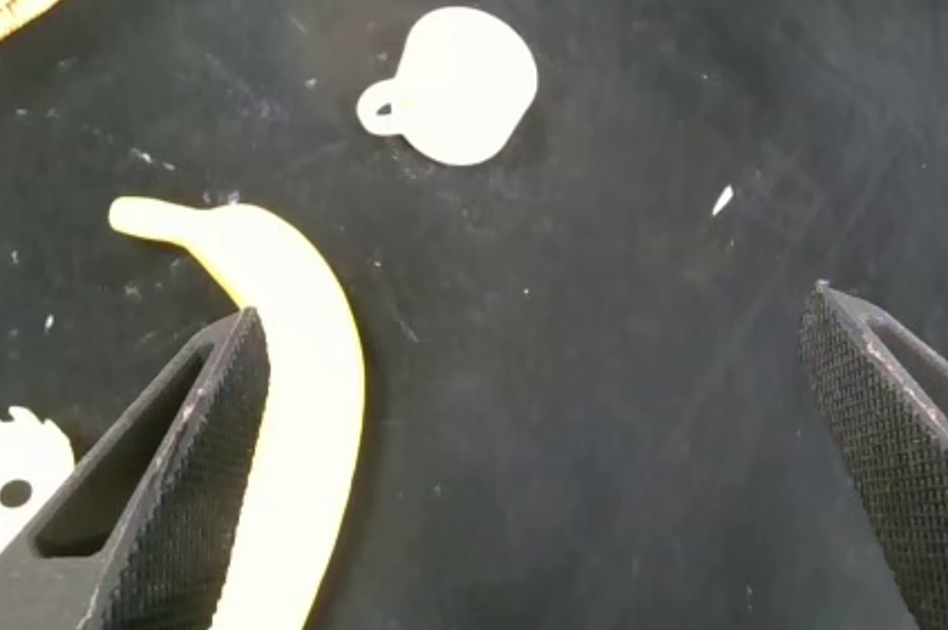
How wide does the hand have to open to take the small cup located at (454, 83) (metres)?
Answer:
Around 0.055 m
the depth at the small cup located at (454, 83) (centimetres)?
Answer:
Around 28.6 cm
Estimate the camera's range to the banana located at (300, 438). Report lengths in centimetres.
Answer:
Around 23.3 cm
